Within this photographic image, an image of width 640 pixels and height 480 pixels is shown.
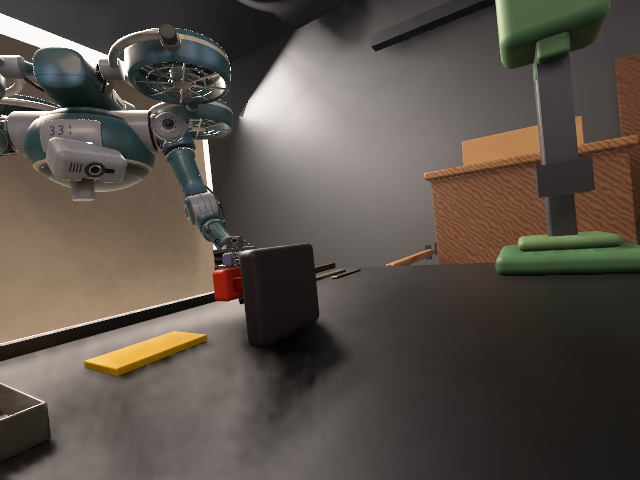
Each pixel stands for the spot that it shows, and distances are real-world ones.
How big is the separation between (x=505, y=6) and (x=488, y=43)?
3.97 meters

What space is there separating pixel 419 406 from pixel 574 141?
0.76 meters

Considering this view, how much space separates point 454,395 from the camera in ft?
0.87

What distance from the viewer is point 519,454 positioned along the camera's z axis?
19.3cm

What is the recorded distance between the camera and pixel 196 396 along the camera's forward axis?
1.015ft

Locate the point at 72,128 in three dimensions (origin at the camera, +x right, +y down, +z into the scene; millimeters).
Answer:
(-562, -253, 746)

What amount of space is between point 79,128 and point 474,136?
422.5 cm

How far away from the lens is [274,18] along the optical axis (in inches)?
195.27

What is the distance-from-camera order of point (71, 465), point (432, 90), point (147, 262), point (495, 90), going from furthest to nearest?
point (147, 262), point (432, 90), point (495, 90), point (71, 465)

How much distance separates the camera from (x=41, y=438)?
10.01 inches

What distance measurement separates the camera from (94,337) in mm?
580

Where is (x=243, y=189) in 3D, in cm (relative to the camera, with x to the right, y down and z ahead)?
(-141.5, -93.4, 607.2)

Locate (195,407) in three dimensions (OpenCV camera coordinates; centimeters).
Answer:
(-10.9, 14.7, 28.8)

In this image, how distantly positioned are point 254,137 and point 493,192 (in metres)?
4.32

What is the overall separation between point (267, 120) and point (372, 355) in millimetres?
5834

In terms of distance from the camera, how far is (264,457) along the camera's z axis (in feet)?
0.70

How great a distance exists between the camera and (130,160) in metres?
0.83

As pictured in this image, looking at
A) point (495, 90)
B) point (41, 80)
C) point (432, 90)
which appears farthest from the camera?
point (432, 90)

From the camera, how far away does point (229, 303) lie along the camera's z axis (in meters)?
0.79

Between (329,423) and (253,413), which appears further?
(253,413)

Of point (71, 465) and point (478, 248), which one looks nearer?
point (71, 465)

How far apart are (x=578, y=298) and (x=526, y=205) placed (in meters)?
2.46

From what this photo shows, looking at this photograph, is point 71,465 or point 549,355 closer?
point 71,465
